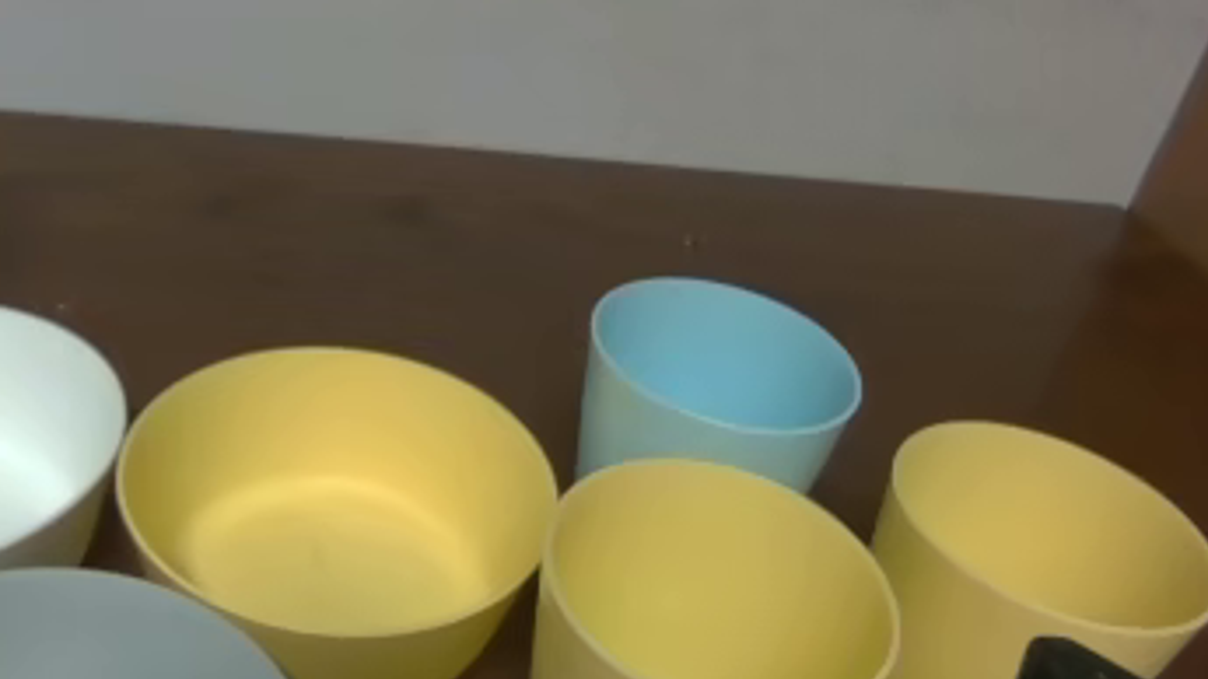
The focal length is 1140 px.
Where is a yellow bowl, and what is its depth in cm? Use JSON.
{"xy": [334, 488], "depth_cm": 36.6}
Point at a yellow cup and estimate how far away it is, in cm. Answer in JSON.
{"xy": [716, 638], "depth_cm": 28.4}
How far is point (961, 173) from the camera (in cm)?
65.4
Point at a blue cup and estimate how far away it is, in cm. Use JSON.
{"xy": [723, 379], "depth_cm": 35.3}
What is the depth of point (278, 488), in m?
0.360
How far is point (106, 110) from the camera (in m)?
0.589
